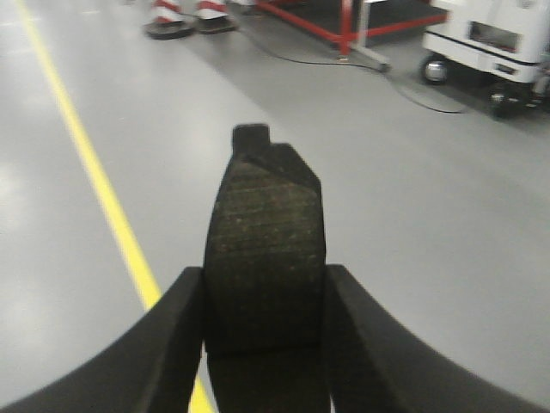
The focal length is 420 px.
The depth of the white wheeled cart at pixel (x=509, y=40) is 2.208 meters.
